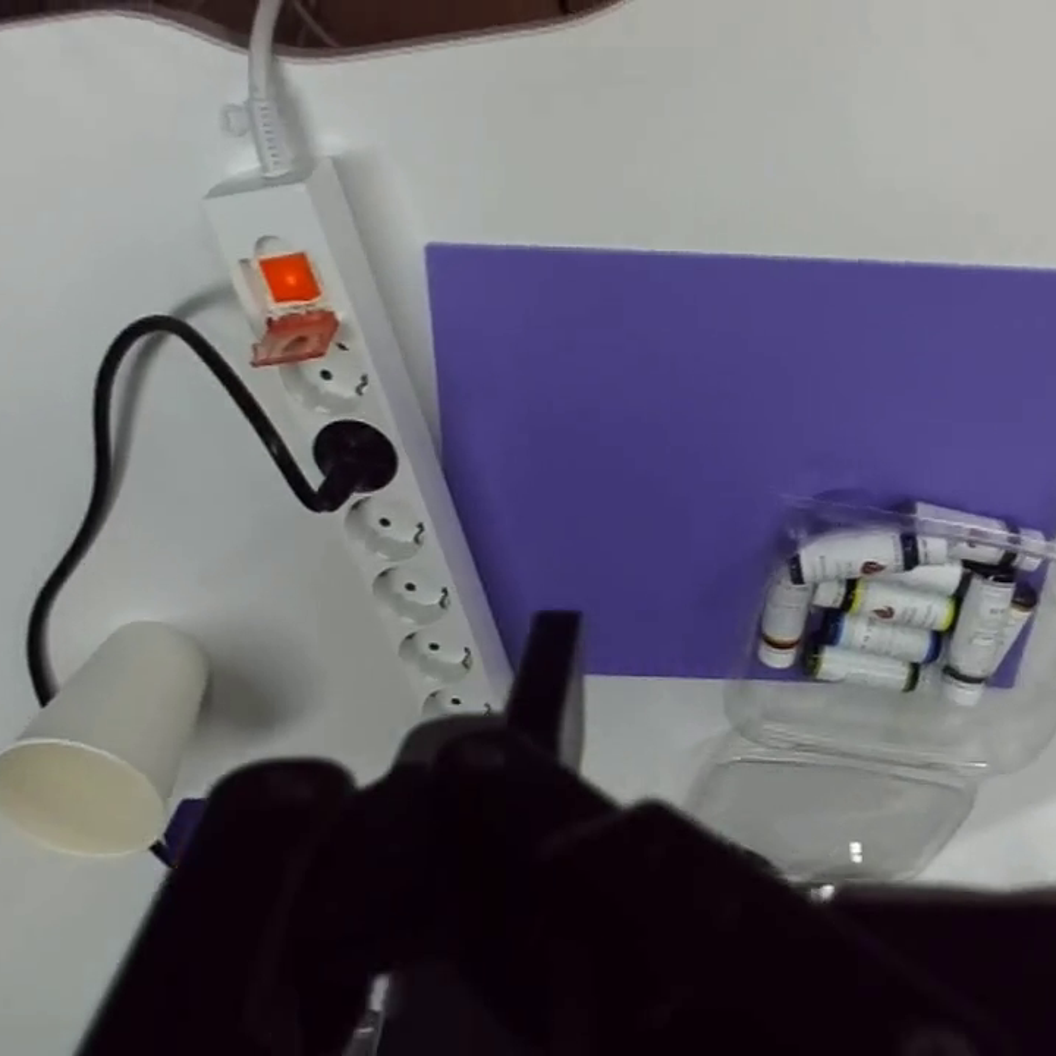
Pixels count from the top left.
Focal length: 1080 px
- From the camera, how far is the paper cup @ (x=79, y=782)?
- 56.0 centimetres
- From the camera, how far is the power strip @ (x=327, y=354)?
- 48.6 centimetres
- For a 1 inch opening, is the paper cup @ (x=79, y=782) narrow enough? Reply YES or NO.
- NO
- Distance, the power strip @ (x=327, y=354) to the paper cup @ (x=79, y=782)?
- 27.0 centimetres
